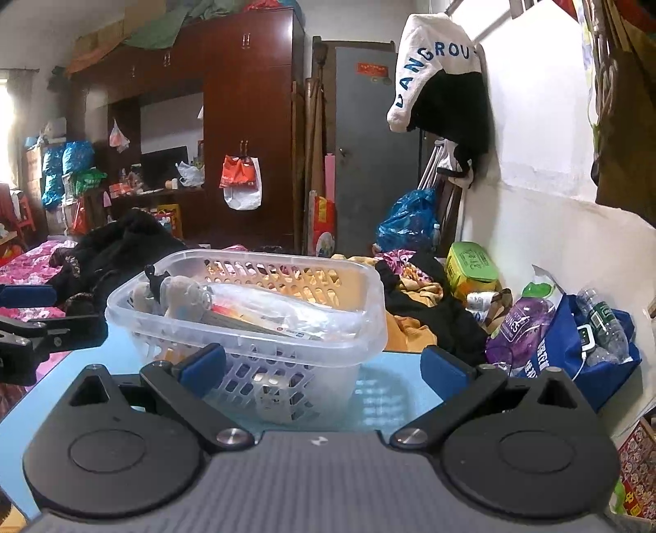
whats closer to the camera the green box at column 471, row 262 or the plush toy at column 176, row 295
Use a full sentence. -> Looking at the green box at column 471, row 262 and the plush toy at column 176, row 295, what sits nearer the lens is the plush toy.
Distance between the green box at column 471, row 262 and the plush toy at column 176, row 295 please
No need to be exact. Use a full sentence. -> Measured in 3D, the distance from the green box at column 471, row 262 to the plush toy at column 176, row 295 is 113 cm.
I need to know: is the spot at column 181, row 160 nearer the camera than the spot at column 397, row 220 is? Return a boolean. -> False
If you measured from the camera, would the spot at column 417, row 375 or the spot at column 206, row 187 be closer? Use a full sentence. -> Between the spot at column 206, row 187 and the spot at column 417, row 375, the nearer to the camera turns out to be the spot at column 417, row 375.
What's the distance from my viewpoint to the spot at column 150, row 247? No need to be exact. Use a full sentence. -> The depth of the spot at column 150, row 247 is 127 cm.
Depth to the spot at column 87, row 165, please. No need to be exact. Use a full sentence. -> Seen from the camera, the spot at column 87, row 165 lies at a depth of 222 cm.
